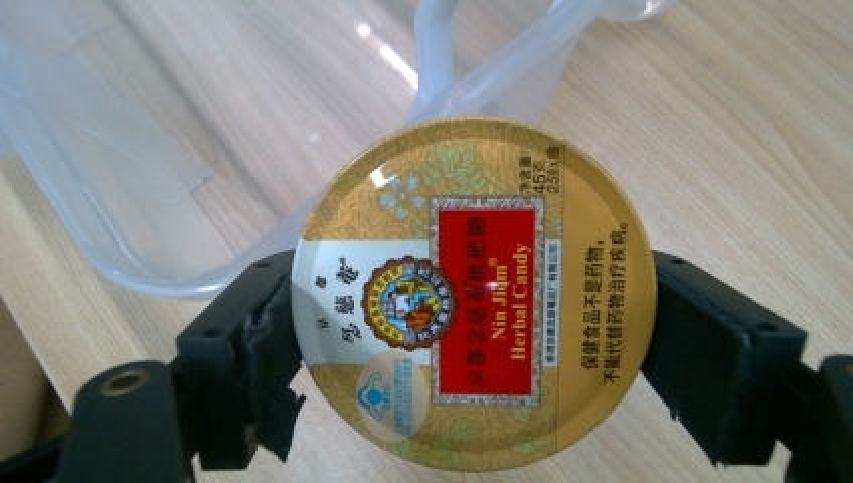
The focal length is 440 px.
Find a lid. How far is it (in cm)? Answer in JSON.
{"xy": [475, 266], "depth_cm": 7.9}
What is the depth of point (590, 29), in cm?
24.3
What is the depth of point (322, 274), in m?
0.08
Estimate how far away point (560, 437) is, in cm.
8.0
